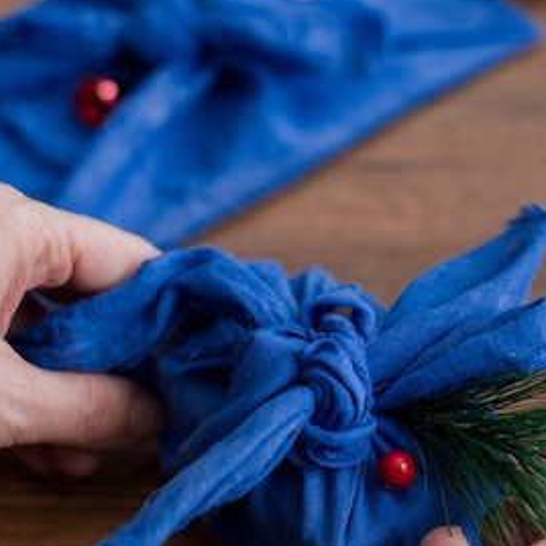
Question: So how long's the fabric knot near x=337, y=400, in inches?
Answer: 1.9 inches

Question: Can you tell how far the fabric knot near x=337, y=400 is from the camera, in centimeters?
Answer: 65.6 centimeters

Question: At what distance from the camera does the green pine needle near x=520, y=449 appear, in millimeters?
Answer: 653 millimeters

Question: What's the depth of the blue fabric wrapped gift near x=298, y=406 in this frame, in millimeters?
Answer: 650 millimeters

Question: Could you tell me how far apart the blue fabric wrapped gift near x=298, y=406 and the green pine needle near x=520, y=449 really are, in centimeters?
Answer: 7.4 centimeters

